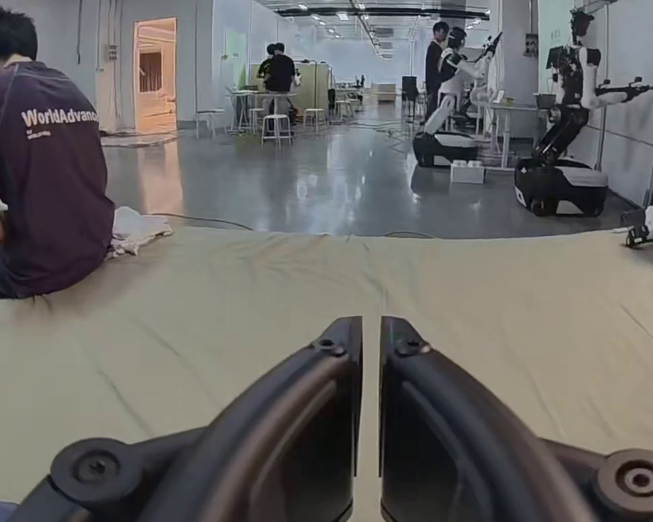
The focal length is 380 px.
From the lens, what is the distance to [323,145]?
5.210 metres

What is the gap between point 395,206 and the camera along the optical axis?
2.847 m

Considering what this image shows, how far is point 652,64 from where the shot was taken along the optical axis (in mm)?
1750

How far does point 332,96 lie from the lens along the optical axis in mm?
6356

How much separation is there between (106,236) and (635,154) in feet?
10.984

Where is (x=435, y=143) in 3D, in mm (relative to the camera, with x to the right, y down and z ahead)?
(1137, -1215, 3695)

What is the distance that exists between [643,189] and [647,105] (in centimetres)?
65.4

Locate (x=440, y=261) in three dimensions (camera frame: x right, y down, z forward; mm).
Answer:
(270, 8, 882)

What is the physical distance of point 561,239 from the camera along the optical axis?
37.07 inches

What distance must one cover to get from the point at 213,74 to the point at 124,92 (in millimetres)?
1993

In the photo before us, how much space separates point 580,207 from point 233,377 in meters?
2.646

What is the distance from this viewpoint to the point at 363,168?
398.4 cm

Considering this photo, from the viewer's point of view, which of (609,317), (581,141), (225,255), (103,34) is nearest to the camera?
(609,317)

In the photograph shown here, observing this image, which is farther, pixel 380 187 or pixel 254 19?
pixel 254 19

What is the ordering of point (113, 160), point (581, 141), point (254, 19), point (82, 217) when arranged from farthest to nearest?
1. point (254, 19)
2. point (113, 160)
3. point (581, 141)
4. point (82, 217)

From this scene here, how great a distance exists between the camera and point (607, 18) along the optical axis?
2235 mm

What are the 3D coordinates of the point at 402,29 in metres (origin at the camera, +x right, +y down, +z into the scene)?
(1.360, -4.269, 5.965)

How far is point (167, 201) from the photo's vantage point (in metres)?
3.085

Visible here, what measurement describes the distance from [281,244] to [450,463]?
94.8 cm

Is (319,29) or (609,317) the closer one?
(609,317)

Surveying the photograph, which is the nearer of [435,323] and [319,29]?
[435,323]

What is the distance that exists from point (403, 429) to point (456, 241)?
0.960 metres

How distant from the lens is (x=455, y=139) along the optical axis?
3648mm
